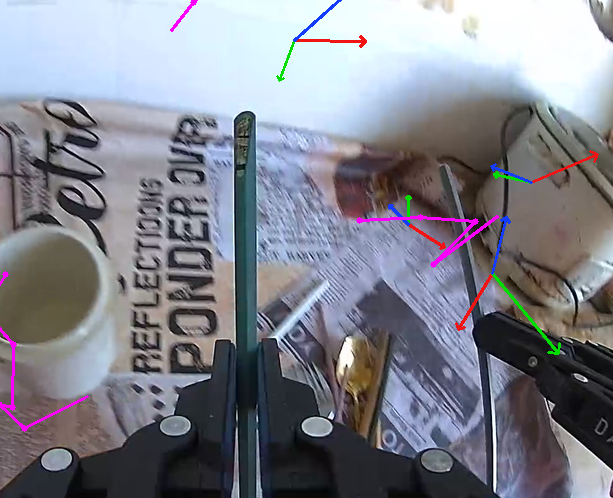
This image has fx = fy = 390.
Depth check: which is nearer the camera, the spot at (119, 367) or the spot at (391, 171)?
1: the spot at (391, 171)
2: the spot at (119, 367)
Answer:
2: the spot at (119, 367)
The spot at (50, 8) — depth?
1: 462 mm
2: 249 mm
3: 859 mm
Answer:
2: 249 mm
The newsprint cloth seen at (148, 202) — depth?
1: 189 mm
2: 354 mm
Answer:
2: 354 mm
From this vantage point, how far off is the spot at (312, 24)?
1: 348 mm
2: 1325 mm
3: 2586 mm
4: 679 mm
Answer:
1: 348 mm
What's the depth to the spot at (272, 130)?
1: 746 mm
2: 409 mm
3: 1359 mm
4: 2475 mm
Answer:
2: 409 mm
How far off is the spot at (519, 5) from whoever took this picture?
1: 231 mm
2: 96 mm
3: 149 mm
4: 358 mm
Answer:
4: 358 mm
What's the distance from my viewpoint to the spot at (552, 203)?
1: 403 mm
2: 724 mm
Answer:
1: 403 mm
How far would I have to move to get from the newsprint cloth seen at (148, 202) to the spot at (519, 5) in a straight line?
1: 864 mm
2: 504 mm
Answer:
2: 504 mm
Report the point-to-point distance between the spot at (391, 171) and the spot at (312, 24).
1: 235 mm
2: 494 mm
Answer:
1: 235 mm
